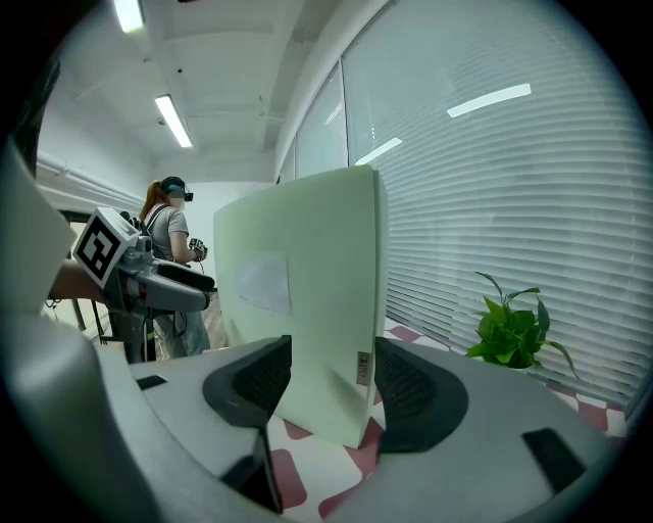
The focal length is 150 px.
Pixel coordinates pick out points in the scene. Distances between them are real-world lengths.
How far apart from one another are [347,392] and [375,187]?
0.190m

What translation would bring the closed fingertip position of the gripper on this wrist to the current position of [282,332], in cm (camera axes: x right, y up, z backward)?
(-3.9, -1.8, -3.6)

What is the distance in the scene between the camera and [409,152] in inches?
16.53

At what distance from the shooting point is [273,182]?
3365 millimetres

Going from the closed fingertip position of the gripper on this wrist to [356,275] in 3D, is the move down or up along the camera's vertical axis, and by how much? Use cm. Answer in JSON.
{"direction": "up", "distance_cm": 4.3}

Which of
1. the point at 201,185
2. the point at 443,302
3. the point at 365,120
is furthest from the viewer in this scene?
the point at 201,185

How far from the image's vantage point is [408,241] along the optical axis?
0.481 meters

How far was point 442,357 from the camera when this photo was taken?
62 millimetres

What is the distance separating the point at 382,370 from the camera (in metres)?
0.090

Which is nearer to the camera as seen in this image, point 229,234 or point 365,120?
point 229,234

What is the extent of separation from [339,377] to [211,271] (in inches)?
153.87

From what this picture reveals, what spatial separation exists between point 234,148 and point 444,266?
4.580 m

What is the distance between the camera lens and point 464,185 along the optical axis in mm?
291

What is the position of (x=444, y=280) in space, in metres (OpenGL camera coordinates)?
(0.326, -0.055, -0.373)

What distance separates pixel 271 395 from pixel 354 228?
13.0 cm

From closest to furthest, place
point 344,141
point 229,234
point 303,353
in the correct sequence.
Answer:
point 303,353
point 229,234
point 344,141

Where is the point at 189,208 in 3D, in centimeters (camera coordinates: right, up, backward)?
(-311.5, 116.5, -266.1)

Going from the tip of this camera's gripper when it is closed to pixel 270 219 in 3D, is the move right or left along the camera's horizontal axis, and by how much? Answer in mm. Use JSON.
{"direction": "left", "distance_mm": 46}

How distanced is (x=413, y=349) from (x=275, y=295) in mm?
120

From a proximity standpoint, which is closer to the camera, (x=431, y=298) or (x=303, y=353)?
(x=303, y=353)

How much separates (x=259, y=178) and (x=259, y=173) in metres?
0.137

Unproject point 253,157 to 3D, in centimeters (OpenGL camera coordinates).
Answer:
(-184.5, 254.0, -316.8)

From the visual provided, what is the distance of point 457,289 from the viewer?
0.337 m

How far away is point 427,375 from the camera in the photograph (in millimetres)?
52

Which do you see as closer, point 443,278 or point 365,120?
point 443,278

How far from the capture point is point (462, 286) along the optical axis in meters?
0.323

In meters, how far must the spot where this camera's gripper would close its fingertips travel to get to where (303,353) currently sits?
0.054
